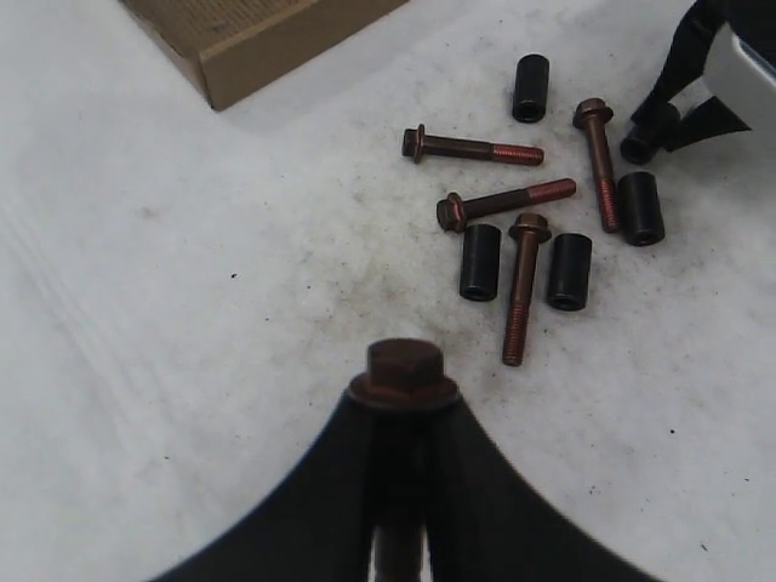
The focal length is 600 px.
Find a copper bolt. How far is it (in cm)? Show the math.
Pixel: (418, 144)
Opposite edges: (403, 143), (523, 145)
Span in the image = sqrt((523 - 403)**2 + (145 - 143)**2) = 120 px
True span ~ 6.3 cm
Depth = focal length * true span / span in the image = 600 * 6.3 / 120 = 31.5 cm
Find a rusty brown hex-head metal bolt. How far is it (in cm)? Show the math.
Pixel: (529, 230)
Opposite edges: (522, 359), (531, 213)
Span in the image = sqrt((531 - 522)**2 + (359 - 213)**2) = 146 px
True span ~ 7.0 cm
Depth = focal length * true span / span in the image = 600 * 7.0 / 146 = 28.8 cm
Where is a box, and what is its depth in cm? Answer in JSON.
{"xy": [233, 45], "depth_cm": 29.0}
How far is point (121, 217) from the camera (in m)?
0.29
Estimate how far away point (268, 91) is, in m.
0.33
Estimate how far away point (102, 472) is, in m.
0.25
